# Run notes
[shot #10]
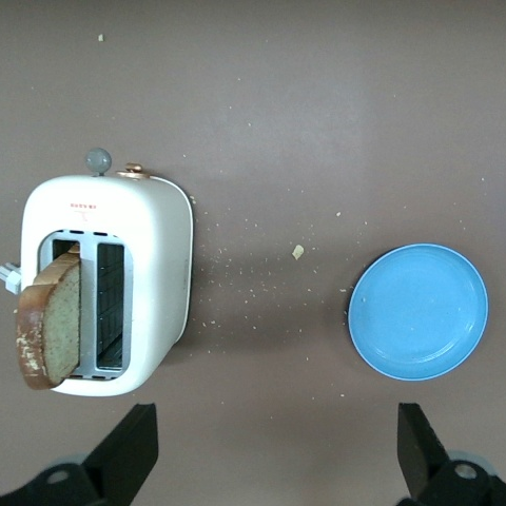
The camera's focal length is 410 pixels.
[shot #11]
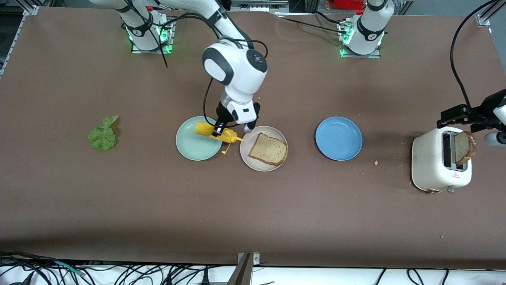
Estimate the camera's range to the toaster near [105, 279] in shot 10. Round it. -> The toaster near [105, 279] in shot 10 sits about 16 inches away.
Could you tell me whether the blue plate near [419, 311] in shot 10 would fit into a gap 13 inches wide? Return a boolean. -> true
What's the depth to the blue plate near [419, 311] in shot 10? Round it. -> About 23 inches from the camera.
